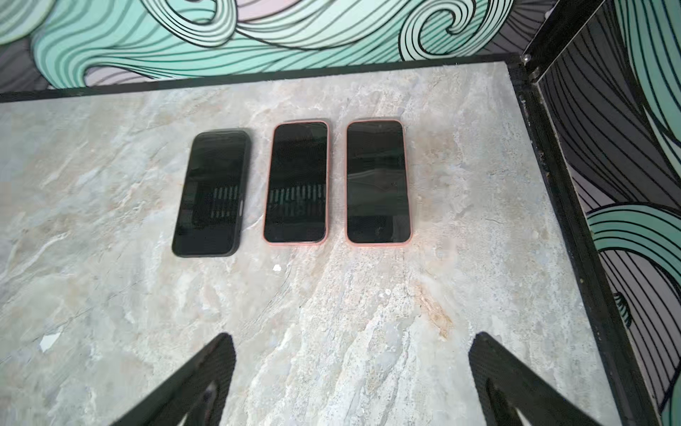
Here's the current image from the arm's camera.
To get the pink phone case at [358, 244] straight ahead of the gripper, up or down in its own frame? Down.
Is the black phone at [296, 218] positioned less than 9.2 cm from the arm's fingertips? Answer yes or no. No.
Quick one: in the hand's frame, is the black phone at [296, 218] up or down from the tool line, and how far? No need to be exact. Down by 4 cm.
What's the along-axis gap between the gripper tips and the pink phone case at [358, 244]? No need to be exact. About 16 cm.
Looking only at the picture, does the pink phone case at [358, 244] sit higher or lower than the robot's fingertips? Higher.
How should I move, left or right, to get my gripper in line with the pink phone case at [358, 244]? Right.
